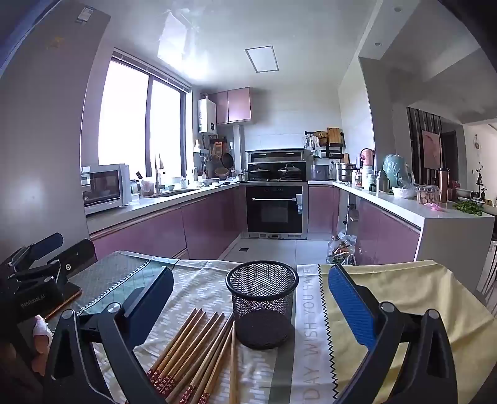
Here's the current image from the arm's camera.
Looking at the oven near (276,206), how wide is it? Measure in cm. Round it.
81 cm.
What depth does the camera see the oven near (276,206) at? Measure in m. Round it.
2.50 m.
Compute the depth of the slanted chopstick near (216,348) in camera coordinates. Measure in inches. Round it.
8 in.
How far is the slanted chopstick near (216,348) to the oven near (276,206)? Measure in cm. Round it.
235 cm.
